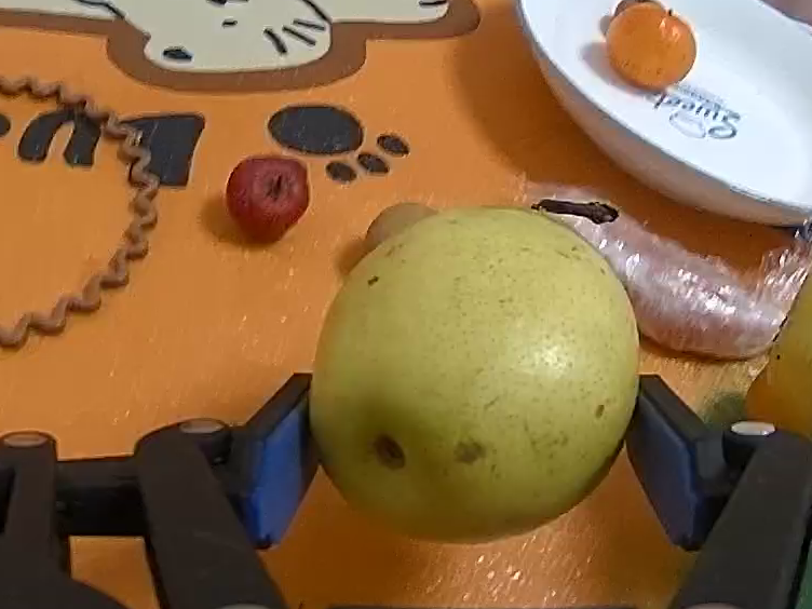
I'm curious how wide the green pear located at (x=473, y=394) is. 2.1 in
The small red fruit located at (x=269, y=189) — how wide is it in reality? 1.0 in
How much is the width of the small orange located at (x=652, y=48)? 1.7 in
What's the depth of the small red fruit located at (x=269, y=189) in this frame? 9.7 in
